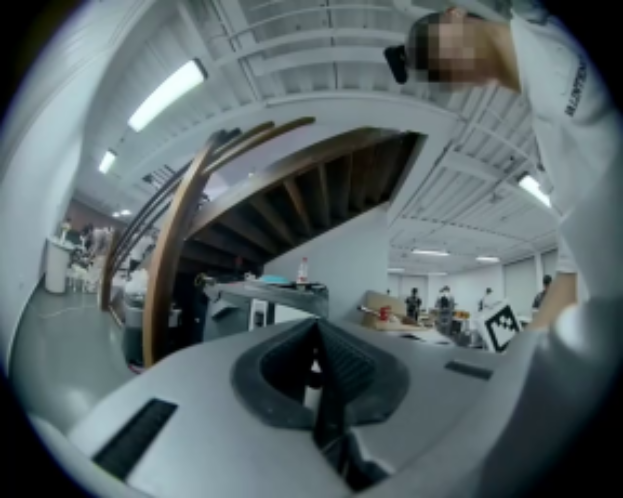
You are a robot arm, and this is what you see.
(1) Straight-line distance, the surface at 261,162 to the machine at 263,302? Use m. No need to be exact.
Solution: 1.4
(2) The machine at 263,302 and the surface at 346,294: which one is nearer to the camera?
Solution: machine at 263,302
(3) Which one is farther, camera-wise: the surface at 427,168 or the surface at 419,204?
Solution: surface at 419,204
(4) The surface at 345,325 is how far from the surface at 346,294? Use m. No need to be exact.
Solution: 1.9
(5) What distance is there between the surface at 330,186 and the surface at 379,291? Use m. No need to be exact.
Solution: 1.5
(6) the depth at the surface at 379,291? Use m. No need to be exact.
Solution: 1.9
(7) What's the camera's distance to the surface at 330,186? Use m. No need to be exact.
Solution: 1.4
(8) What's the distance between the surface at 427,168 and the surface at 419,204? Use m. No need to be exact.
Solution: 1.2
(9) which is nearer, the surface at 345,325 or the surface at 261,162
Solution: surface at 345,325
